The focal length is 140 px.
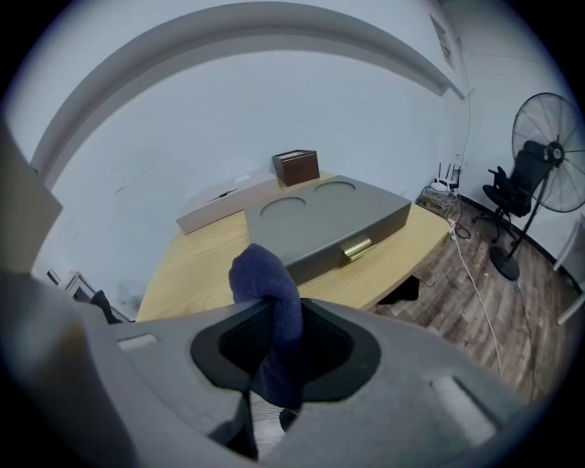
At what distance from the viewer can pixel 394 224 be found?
6.99 inches

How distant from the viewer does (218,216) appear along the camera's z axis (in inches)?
14.61

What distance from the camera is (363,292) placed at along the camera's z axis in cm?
13.9

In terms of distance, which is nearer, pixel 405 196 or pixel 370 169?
pixel 370 169

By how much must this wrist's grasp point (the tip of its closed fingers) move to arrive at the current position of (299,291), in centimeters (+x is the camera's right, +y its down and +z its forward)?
(1.8, 1.9, 5.3)

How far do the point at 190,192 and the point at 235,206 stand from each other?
328 millimetres

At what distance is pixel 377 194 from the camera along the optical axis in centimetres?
20.9

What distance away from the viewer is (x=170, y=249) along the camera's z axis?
31.2cm

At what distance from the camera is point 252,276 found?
10.2cm

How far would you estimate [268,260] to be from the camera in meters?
0.11

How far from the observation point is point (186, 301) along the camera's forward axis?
0.569 feet

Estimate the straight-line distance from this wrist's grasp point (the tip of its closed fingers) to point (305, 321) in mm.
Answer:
27

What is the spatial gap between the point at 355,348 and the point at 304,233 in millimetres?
133

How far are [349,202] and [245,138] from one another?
1.707 ft

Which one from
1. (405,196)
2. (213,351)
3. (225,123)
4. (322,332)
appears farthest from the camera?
(405,196)

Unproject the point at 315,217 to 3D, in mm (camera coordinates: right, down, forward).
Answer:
(36, -21, 192)

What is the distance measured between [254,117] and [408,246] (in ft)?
2.12

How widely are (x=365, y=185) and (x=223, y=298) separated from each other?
31.5cm

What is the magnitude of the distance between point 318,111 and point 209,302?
0.77 m

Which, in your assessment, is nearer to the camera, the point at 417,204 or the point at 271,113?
the point at 271,113

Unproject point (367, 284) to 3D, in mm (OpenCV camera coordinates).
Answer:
(92, 62, 145)

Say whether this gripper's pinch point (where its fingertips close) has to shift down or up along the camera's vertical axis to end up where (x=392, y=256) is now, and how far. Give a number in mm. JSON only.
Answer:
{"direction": "up", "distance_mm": 19}

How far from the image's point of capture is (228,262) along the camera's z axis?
22.8 cm

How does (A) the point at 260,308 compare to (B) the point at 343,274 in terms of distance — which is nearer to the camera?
(A) the point at 260,308

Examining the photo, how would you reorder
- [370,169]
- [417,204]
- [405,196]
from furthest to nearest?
[417,204]
[405,196]
[370,169]

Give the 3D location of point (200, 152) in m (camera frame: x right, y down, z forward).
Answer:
(-0.363, -0.324, 0.454)

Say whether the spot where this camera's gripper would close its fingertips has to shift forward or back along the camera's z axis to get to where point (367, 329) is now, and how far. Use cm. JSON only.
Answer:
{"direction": "back", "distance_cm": 5.2}
